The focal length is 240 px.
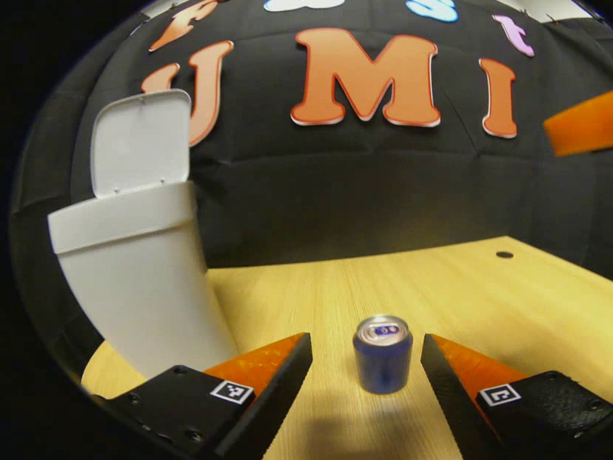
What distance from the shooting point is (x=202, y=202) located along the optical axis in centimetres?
59.7

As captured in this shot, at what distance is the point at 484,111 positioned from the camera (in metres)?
0.447

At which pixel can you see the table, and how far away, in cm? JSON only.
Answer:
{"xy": [486, 290], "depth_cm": 37.1}

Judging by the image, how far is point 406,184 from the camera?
564 millimetres

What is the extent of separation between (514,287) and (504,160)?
45.0cm

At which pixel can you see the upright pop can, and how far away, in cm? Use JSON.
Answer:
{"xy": [382, 353], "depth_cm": 18.0}

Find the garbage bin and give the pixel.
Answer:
(137, 275)

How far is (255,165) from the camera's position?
55.5 centimetres

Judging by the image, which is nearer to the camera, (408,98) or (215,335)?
(215,335)

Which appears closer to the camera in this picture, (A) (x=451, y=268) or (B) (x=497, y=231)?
(A) (x=451, y=268)

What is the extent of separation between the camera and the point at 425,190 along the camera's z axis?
0.567m

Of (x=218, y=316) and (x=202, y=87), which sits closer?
(x=218, y=316)

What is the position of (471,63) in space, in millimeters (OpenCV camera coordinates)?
(415, -553, 386)

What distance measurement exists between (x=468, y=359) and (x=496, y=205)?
730 millimetres

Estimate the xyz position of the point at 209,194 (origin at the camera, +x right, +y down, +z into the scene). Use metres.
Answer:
(-0.263, -0.103, 0.588)

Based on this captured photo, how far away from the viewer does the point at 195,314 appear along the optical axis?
266 mm

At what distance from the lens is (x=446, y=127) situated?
49.0cm

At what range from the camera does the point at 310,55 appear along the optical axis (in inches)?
16.99

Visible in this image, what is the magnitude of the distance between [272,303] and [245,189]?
31.3cm

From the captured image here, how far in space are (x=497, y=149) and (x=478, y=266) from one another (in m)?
0.406
